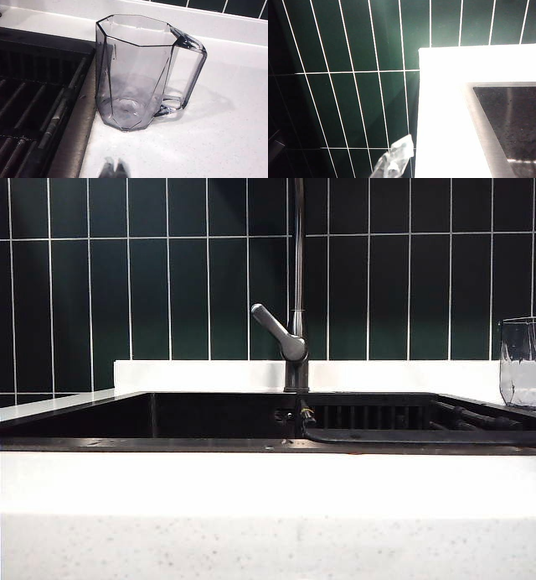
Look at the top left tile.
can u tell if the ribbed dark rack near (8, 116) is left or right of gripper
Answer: left
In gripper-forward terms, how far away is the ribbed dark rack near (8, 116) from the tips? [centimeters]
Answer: 19.1 cm
